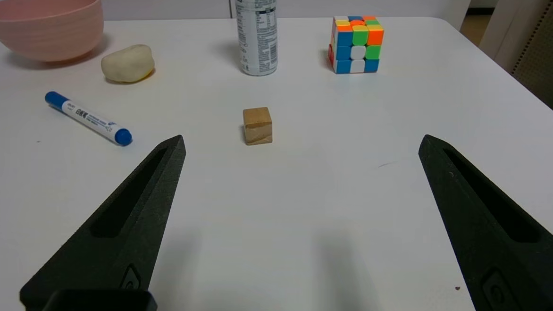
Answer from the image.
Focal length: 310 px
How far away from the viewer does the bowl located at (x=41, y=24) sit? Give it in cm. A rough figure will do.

38 cm.

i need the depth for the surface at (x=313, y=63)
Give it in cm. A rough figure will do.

43 cm.

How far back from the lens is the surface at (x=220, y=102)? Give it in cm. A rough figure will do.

36 cm.

